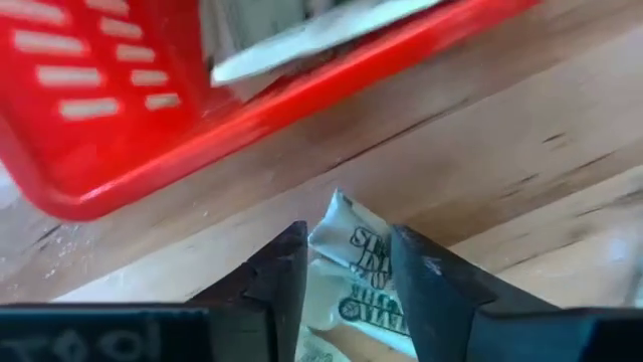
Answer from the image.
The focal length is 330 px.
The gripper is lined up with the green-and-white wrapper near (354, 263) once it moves 0.000 metres right and 0.007 metres down.
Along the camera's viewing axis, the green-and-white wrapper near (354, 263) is 0.109 metres out.
